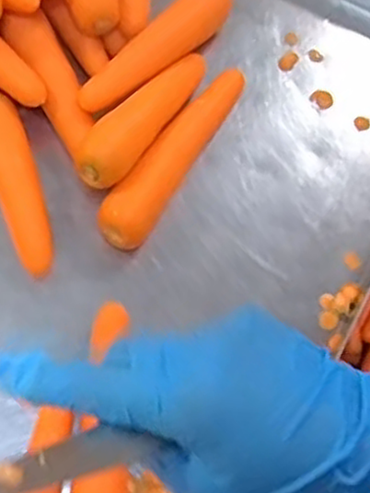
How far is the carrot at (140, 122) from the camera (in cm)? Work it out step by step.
Opposite edges: (194, 54), (86, 184)
Real size ≈ 13.9 cm
Apparent size = √((194 − 86)² + (184 − 54)²) = 169 px
Focal length ≈ 710 px
Depth = focal length × real size / apparent size = 710 × 13.9 / 169 = 58.4 cm
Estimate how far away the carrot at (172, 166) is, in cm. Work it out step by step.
Opposite edges: (231, 69), (113, 248)
Real size ≈ 17.5 cm
Apparent size = √((231 − 113)² + (248 − 69)²) = 214 px
Depth = focal length × real size / apparent size = 710 × 17.5 / 214 = 58.1 cm
